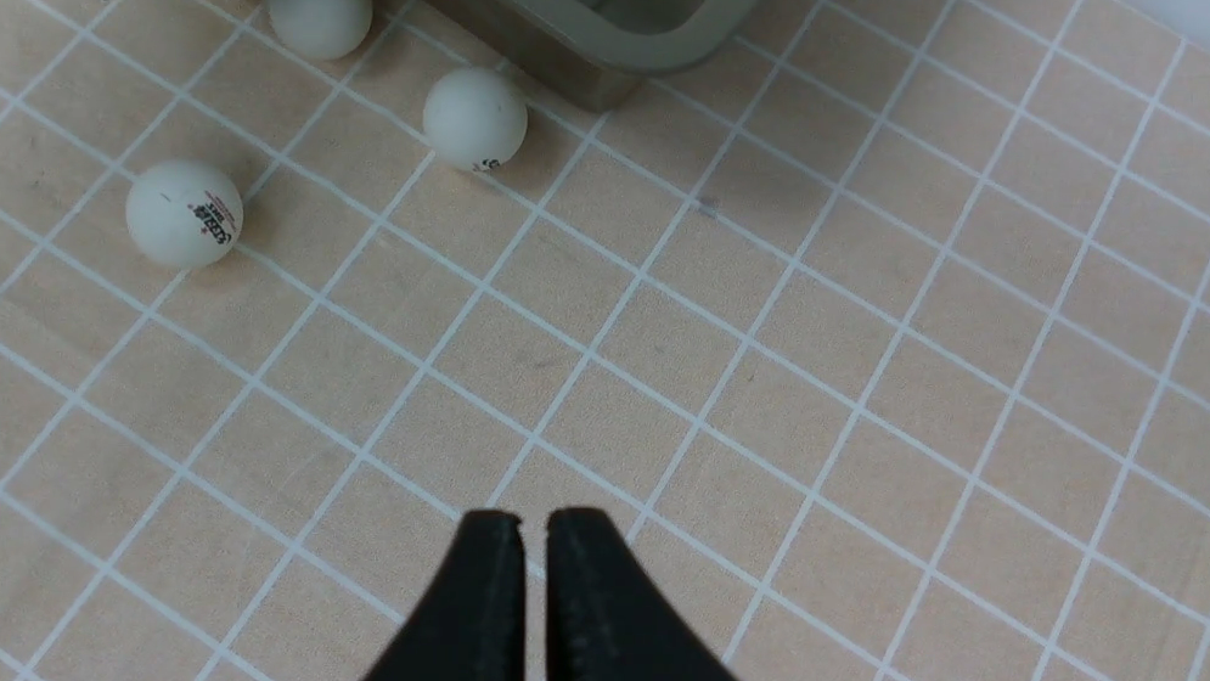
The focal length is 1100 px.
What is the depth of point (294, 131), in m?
0.436
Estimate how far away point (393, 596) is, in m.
0.376
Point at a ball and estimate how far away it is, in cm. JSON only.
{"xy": [183, 201], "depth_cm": 38.1}
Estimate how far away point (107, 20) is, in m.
0.447
